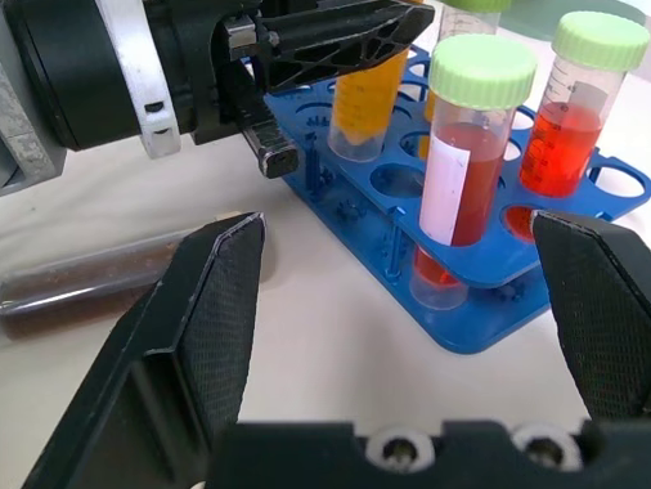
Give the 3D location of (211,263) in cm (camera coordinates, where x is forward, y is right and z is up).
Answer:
(7.7, -1.7, -0.3)

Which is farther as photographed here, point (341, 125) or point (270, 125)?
point (341, 125)

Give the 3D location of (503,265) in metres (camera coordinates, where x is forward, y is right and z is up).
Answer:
(0.183, 0.065, -0.008)

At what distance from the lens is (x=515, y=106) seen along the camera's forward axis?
0.152m

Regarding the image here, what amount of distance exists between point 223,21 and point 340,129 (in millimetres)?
89

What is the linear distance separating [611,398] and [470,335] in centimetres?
13.8

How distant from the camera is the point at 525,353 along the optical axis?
21.0 centimetres

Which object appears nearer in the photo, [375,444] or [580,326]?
[375,444]

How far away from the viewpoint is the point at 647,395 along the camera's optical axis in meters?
0.064

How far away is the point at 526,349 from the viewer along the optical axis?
21.1cm

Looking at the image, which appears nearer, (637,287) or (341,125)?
(637,287)

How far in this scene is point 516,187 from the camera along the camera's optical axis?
0.223 meters

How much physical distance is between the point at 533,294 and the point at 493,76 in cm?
11.1

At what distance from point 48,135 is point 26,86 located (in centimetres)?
1.5

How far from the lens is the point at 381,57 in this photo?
0.621 ft

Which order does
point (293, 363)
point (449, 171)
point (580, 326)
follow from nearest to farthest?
point (580, 326) < point (449, 171) < point (293, 363)

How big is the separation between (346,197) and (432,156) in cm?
10.0

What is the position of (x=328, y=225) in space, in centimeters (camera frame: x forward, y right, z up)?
(26.1, 0.2, 1.0)

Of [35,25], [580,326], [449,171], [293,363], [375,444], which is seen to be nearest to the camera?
[375,444]

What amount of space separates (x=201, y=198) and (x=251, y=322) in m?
0.199

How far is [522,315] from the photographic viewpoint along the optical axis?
0.211 m

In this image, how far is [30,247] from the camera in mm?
253

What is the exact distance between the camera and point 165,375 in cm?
6.4
